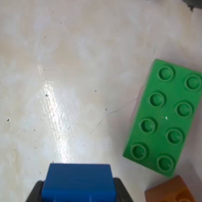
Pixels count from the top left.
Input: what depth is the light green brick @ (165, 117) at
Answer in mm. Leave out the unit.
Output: 124
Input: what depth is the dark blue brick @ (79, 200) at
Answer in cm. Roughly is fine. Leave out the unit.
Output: 8
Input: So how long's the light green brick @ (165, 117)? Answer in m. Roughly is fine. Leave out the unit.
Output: 0.07
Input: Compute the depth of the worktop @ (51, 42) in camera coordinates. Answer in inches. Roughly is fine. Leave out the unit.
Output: 7
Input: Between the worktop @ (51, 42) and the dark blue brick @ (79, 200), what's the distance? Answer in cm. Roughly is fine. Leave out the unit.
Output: 14
